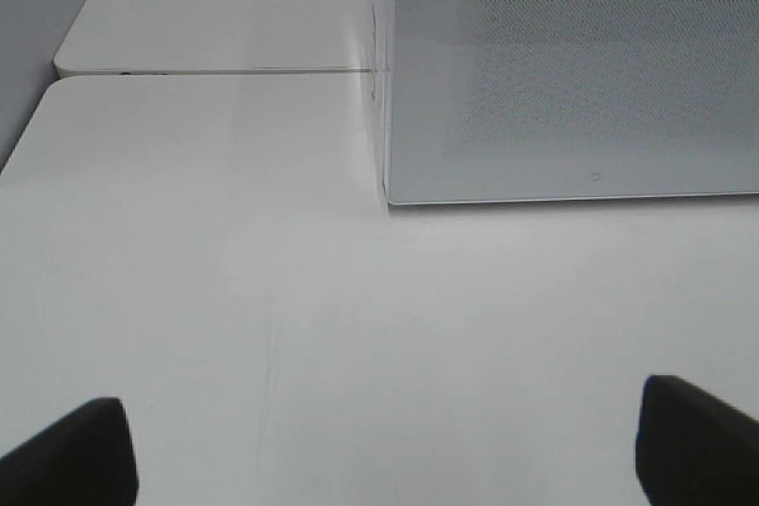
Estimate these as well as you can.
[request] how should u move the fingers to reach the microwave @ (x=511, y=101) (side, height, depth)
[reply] Right 0.097 m, up 0.029 m, forward 0.382 m
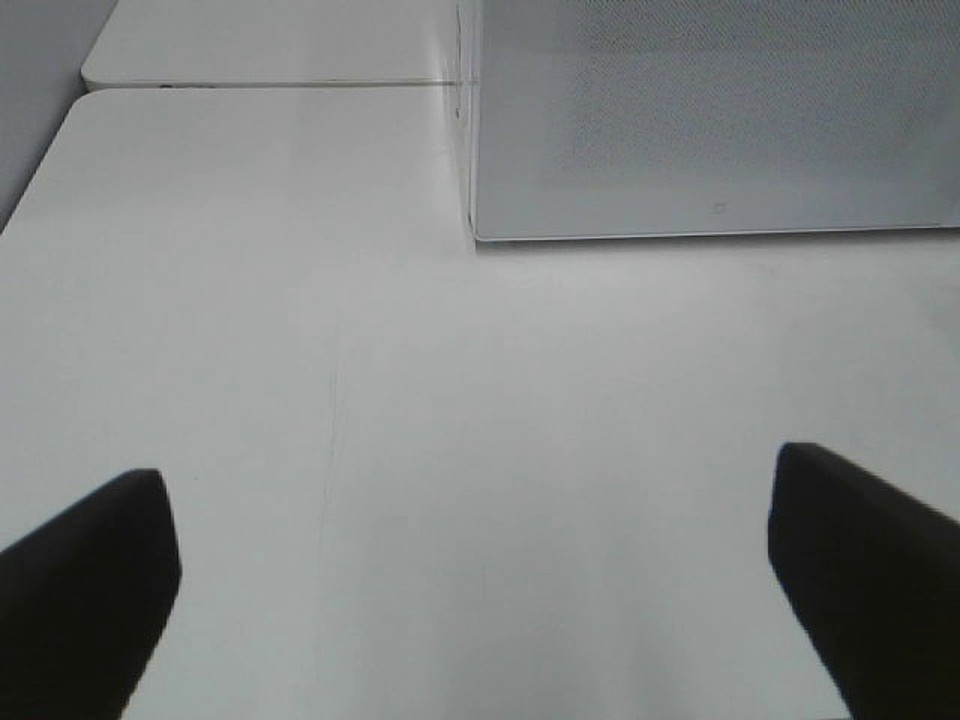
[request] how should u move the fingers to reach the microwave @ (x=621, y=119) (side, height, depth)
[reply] Right 0.095 m, up 0.030 m, forward 0.375 m
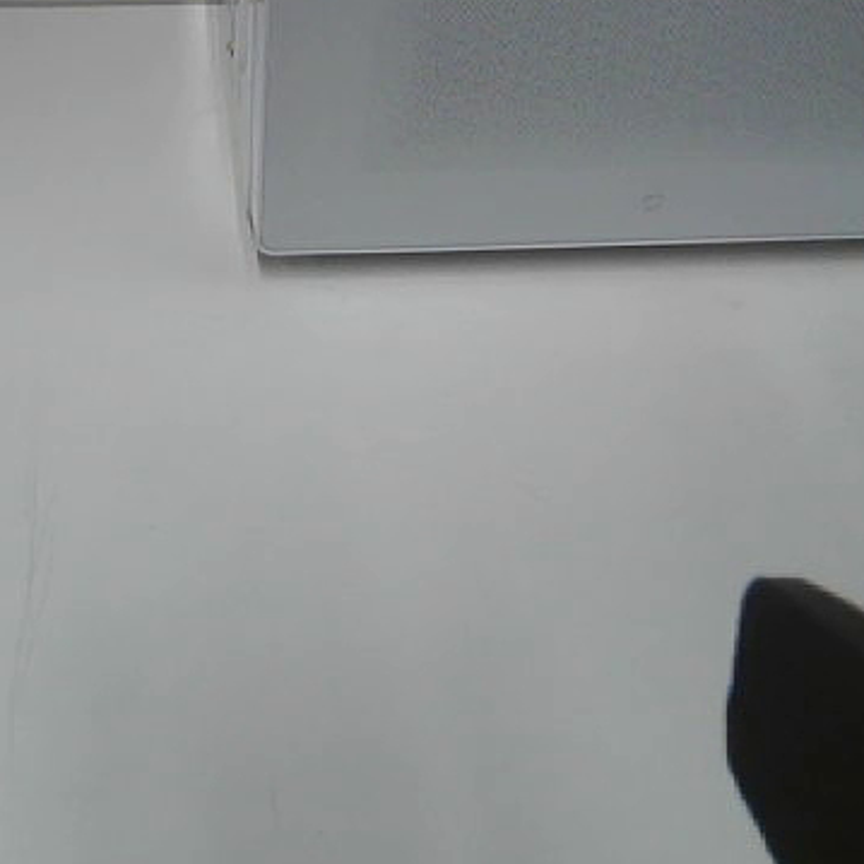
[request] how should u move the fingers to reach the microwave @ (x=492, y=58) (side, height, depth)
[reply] Right 0.095 m, up 0.030 m, forward 0.374 m
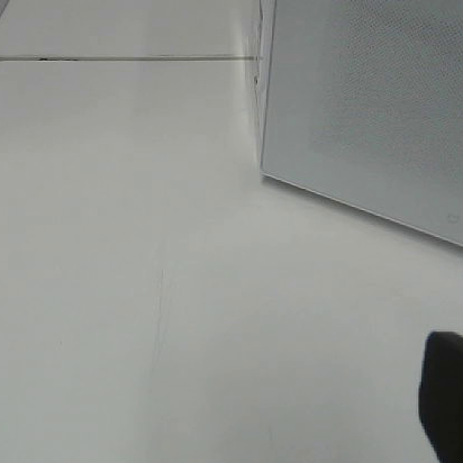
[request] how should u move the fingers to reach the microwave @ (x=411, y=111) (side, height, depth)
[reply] Right 0.154 m, up 0.020 m, forward 0.305 m
